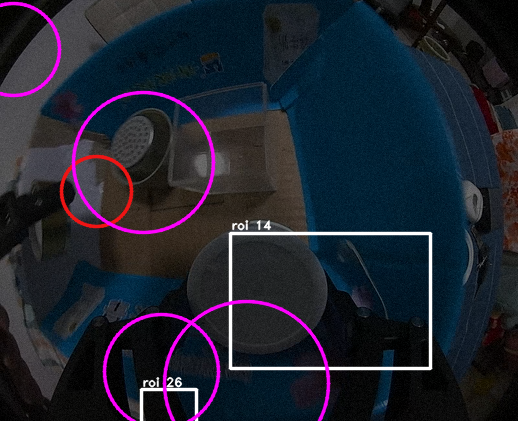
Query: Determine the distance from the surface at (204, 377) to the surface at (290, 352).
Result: Straight line: 5.3 cm.
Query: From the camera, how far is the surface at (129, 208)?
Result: 18.2 cm or so.
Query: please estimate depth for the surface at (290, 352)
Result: It's about 9.7 cm away.
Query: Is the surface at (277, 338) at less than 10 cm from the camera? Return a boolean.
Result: True
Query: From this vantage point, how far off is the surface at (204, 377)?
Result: 8.7 cm from the camera.
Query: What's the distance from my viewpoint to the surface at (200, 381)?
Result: Maybe 8.4 cm.
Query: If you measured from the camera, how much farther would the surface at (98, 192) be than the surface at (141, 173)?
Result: Close to 4.8 cm.
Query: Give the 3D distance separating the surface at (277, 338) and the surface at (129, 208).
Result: About 19.0 cm, straight-line.
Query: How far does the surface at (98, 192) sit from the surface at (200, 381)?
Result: 22.5 cm or so.
